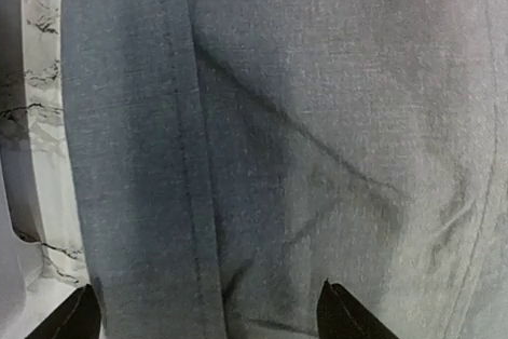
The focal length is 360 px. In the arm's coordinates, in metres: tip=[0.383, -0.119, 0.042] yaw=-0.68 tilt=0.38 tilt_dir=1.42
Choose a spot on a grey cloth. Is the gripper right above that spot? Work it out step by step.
Grey cloth: pixel (302, 51)
Where the gripper would land: (227, 255)
Offset right in the image ≈ 0.025 m
Offset up in the image ≈ 0.071 m
Image right, in the arm's axes = (cos(yaw), sin(yaw)) = (cos(-0.68), sin(-0.68)) = (0.778, -0.629)
Image up, in the arm's axes = (-sin(yaw), cos(yaw)) = (0.629, 0.778)
Move = offset right × image right + offset up × image up = 0.025 × (0.778, -0.629) + 0.071 × (0.629, 0.778) = (0.064, 0.040) m
New position = tip + move = (0.383, -0.119) + (0.064, 0.040) = (0.447, -0.079) m
Distance to move = √(0.064² + 0.040²) = 0.075 m
Lined up (within 0.02 m)? 0.075 ≥ 0.02, so no
